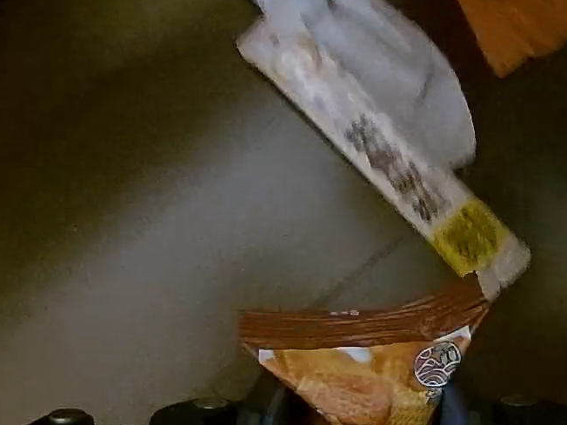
### Which vertical direction in the frame gets the orange snack packet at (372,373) over to the long printed wrapper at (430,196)?
up

### The orange snack packet is staying where it is; to get the long printed wrapper there, must it go farther from the camera or closer to it?
closer

### Is the long printed wrapper wider than 1 cm in width? Reply YES or NO.
YES

